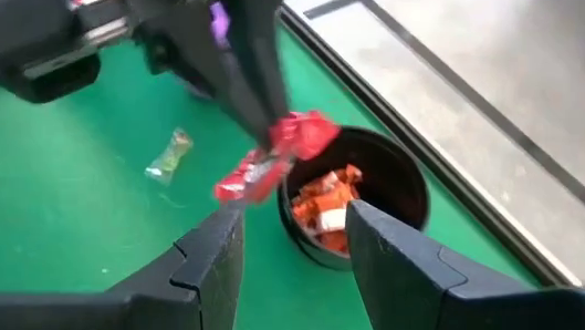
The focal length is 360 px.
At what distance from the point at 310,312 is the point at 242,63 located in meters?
0.321

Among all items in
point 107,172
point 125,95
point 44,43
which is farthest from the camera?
point 125,95

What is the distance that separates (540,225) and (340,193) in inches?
54.67

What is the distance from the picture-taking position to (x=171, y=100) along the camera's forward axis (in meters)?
0.524

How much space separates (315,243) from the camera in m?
0.328

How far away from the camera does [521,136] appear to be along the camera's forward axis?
1.651 m

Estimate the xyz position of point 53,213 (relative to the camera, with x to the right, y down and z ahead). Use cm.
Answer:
(-29.5, 5.9, 42.4)

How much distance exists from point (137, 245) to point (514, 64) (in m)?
2.039

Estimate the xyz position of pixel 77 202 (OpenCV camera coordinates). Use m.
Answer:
(-0.269, 0.046, 0.434)

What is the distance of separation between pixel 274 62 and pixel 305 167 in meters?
0.263

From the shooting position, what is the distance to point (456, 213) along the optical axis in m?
0.489

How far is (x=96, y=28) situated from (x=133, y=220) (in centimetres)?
33.4

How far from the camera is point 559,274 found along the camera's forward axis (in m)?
0.452

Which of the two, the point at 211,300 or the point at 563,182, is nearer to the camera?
the point at 211,300

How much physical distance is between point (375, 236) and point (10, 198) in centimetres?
50.5

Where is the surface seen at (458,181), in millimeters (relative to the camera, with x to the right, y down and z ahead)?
(222, 21, 499)

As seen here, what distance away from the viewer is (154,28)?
135mm

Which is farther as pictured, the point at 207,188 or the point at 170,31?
the point at 207,188

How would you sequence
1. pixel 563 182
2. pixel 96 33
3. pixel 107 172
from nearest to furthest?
pixel 96 33
pixel 107 172
pixel 563 182

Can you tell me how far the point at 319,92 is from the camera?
561mm

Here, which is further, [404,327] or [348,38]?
[348,38]

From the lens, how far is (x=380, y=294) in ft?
0.278

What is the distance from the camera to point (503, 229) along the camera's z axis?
473 millimetres
